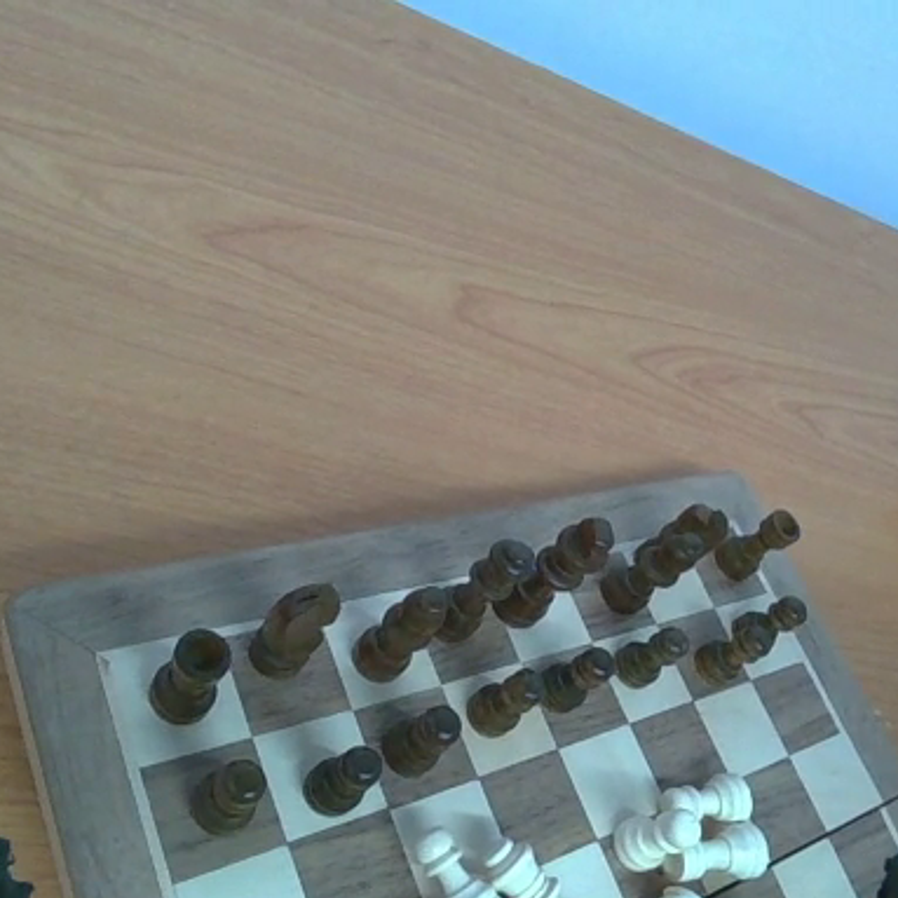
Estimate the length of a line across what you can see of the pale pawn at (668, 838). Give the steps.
Physical span ≈ 2.7 cm
Opposite edges: (614, 848), (700, 833)
Span in the image = √((700 - 614)² + (848 - 833)²) = 87 px
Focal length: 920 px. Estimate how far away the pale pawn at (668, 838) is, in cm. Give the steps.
Depth = focal length · physical span / span in the image = 920 · 2.7 / 87 = 28.6 cm
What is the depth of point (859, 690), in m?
0.359
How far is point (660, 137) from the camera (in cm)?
52.8
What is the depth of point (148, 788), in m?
0.231
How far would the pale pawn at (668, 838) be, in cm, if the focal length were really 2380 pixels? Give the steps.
Depth = focal length · physical span / span in the image = 2380 · 2.7 / 87 = 73.9 cm
